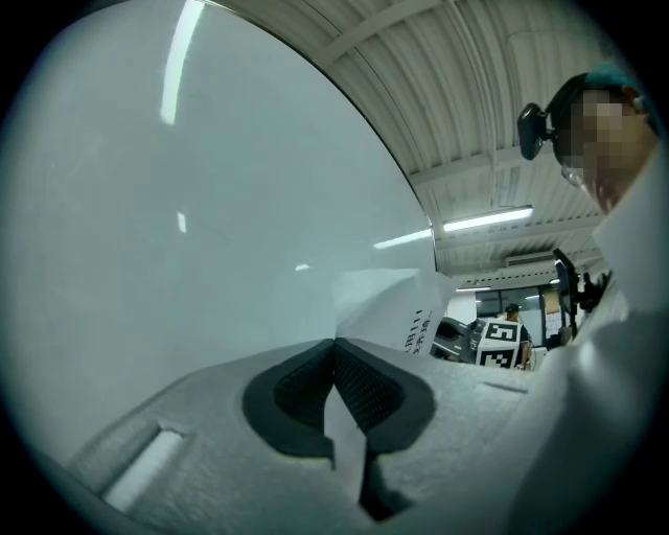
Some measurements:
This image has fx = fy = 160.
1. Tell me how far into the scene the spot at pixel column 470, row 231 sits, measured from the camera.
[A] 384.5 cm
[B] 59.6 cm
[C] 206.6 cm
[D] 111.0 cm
C
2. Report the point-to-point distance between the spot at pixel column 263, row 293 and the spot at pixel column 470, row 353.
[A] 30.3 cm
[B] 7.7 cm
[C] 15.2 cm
A
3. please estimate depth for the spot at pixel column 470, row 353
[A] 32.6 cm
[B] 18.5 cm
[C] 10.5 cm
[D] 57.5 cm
B
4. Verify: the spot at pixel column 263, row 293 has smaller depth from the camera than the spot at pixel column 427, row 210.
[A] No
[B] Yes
B
